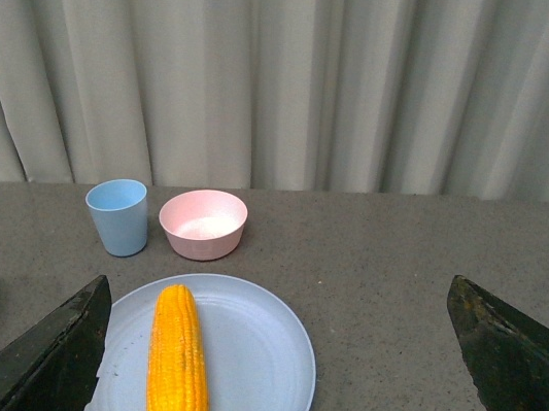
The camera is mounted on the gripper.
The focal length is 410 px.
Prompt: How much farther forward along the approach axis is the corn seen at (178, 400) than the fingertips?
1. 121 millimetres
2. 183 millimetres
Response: 1

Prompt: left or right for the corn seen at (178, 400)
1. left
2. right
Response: 1

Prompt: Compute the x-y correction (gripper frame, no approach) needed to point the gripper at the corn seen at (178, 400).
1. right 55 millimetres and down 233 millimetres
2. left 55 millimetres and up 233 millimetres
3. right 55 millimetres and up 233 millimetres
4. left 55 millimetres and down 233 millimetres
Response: 4

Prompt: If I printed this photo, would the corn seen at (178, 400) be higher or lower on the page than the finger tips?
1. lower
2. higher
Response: 1

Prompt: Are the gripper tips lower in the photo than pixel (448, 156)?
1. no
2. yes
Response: 2

